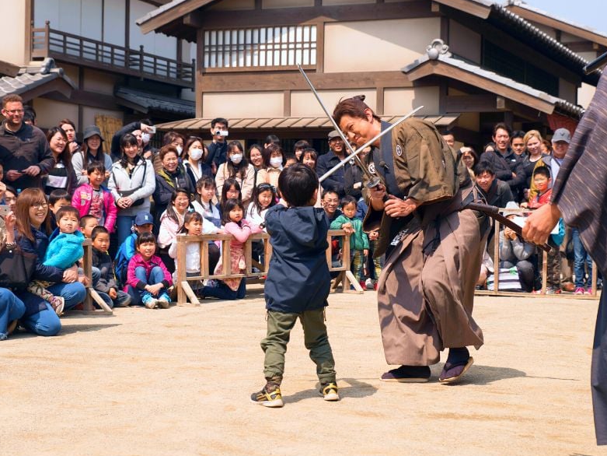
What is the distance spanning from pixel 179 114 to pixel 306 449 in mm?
18174

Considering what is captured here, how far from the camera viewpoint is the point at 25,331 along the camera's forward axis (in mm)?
7670

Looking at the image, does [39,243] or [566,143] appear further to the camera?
[566,143]

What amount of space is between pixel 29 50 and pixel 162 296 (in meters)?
10.4

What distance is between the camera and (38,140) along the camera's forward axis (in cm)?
980

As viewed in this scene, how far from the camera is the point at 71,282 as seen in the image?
8.66 metres

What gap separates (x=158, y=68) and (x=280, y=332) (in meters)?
17.7

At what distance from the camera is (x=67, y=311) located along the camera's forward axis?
8.94m

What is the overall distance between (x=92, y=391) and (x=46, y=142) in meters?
5.28

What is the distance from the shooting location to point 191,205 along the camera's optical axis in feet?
35.0

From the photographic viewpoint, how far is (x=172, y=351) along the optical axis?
21.9 feet

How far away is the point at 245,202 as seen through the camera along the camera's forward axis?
1155cm

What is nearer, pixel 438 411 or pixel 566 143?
pixel 438 411

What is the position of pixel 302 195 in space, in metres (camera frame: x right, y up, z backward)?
(0.00, 0.18, -5.26)

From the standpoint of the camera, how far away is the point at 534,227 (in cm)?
374

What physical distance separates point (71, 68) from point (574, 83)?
11.6m

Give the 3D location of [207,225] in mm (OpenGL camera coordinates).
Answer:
(-1083, 31, -10613)

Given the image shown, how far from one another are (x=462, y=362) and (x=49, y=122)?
14.5 metres

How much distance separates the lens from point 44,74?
56.3ft

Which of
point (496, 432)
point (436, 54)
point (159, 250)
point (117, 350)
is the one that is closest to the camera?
point (496, 432)

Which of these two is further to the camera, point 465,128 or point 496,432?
point 465,128

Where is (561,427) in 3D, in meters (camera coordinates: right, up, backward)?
(1.20, -0.92, -4.37)

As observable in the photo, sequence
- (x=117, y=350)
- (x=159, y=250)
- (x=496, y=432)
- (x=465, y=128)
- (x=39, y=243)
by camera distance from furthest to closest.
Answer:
(x=465, y=128) > (x=159, y=250) > (x=39, y=243) > (x=117, y=350) > (x=496, y=432)
